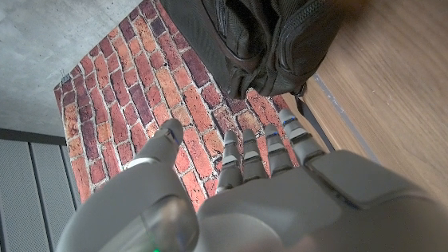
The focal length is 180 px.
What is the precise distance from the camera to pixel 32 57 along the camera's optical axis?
3.172 ft

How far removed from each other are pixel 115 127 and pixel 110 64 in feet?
1.07

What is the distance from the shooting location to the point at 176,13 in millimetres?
360

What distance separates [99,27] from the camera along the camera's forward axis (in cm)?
98.6

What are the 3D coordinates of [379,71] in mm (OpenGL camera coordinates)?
(180, 57, -205)

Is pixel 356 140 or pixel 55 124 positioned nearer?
pixel 356 140

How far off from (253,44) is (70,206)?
1680 mm

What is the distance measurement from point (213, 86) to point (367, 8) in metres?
0.55

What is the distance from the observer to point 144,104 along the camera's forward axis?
0.76m

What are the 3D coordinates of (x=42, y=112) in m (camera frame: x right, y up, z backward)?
(-1.248, 0.079, -1.253)

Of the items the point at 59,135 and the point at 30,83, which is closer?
the point at 30,83

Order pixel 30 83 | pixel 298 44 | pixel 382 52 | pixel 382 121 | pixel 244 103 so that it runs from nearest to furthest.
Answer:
pixel 298 44, pixel 382 52, pixel 382 121, pixel 244 103, pixel 30 83

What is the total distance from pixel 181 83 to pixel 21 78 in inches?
38.97

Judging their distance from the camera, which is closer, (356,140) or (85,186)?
(356,140)

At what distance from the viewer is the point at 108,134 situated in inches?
30.30

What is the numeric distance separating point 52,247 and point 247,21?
5.220 ft

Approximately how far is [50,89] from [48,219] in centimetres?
76.5

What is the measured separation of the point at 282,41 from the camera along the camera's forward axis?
6.06 inches

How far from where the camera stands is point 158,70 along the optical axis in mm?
794

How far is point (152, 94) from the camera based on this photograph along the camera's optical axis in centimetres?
76.3

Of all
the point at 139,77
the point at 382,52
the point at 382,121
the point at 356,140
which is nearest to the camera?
the point at 382,52

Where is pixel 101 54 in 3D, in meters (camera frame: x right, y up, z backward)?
(-0.625, 0.330, -0.936)

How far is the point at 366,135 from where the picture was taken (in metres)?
0.28
